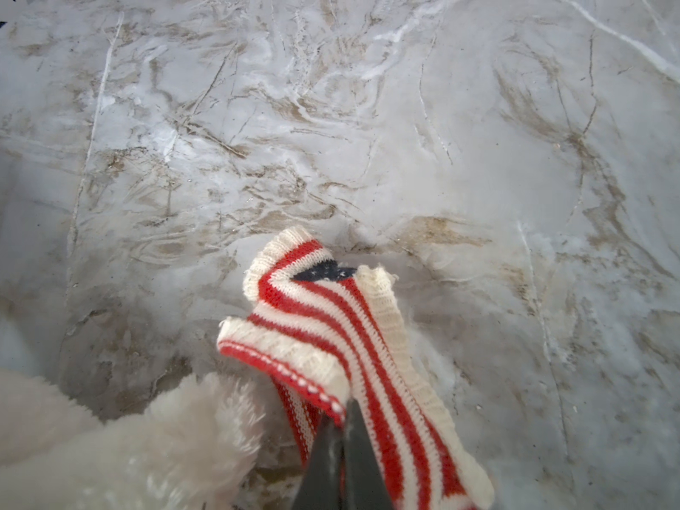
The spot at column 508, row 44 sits twenty-five centimetres from the camera.
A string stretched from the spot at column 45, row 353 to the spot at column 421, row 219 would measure thirty-one centimetres.
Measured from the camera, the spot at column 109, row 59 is thirty-three centimetres away.
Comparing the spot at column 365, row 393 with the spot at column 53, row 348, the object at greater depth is the spot at column 53, row 348.
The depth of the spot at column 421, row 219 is twenty-one centimetres.
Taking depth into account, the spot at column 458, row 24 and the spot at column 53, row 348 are forty-four centimetres apart.
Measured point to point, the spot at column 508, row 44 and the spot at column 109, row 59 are forty-two centimetres apart.
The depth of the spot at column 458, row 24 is twenty-six centimetres.
